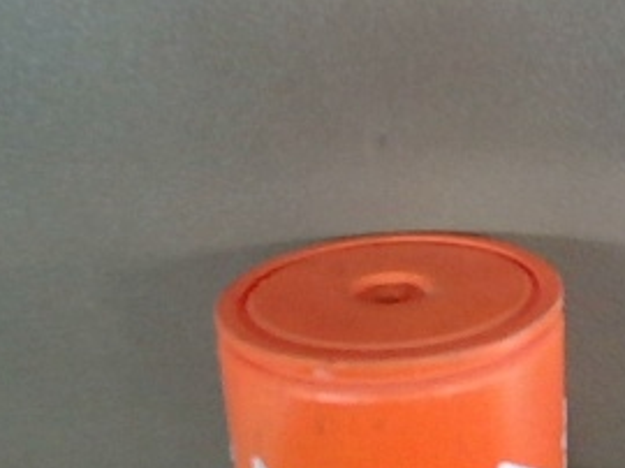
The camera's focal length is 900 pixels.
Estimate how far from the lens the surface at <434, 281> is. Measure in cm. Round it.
13

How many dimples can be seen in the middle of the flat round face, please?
One

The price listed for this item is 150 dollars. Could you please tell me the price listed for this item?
The listed price is 150 dollars.

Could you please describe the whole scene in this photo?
An orange cylindrical object with a flat, rimmed end and a small dimple in its middle rises from the bottom of the frame. Bits of white marking show on its side near the lower edge. Behind it is a plain grey surface with a soft shadow.

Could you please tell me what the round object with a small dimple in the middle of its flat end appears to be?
An orange cylindrical container or cap

